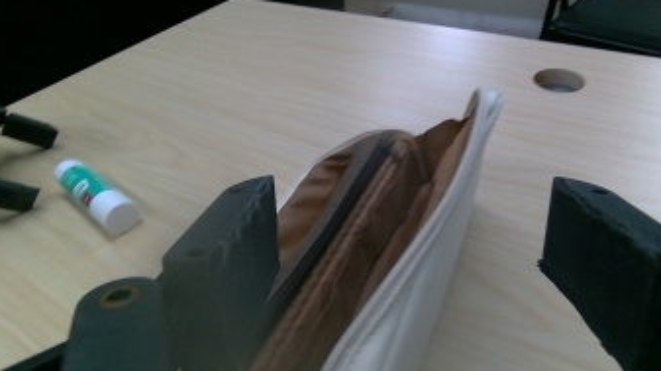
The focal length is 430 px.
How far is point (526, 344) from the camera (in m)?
0.237
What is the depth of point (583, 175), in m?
0.327
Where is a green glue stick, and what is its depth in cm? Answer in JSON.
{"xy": [112, 211], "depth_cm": 31.0}
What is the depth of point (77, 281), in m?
0.291
